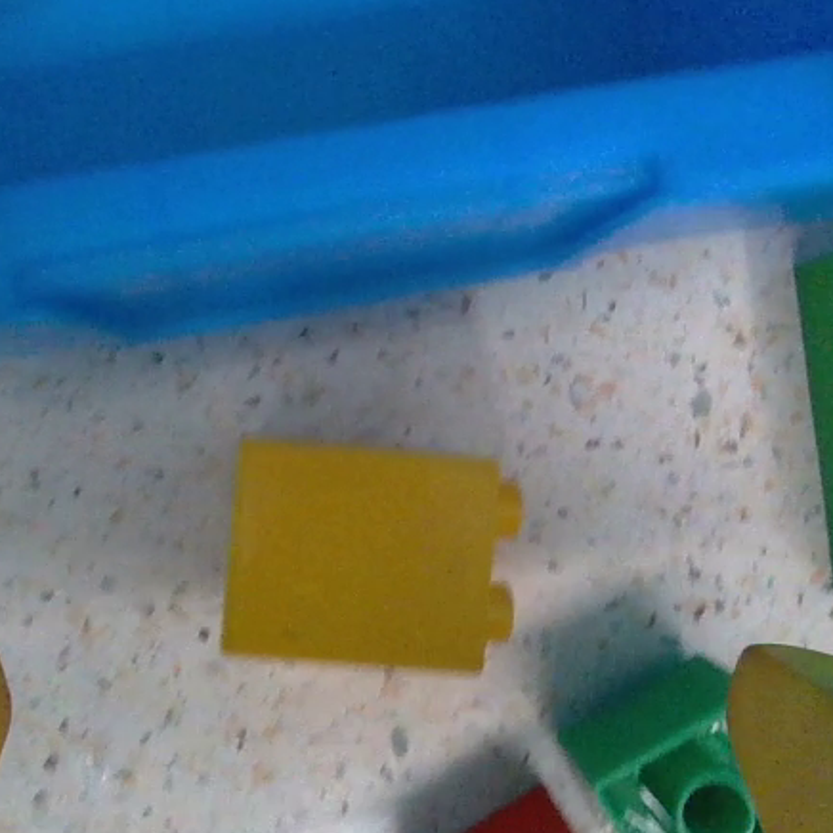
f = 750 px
How wide is the yellow lego located at (360, 545) where the fingers would close on it?
3.8 cm
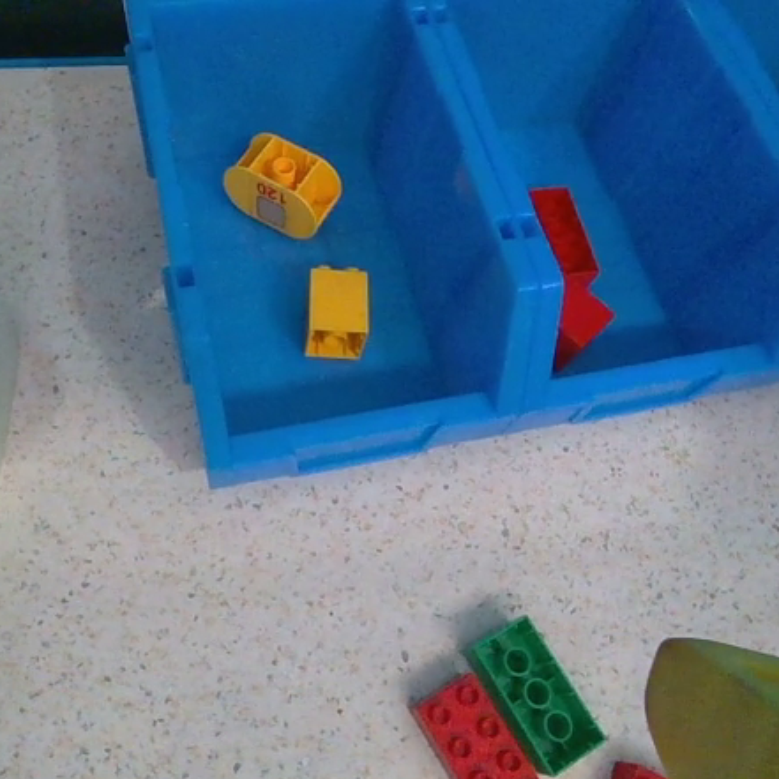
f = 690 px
How wide is the green brick where the fingers would close on it?
3.6 cm
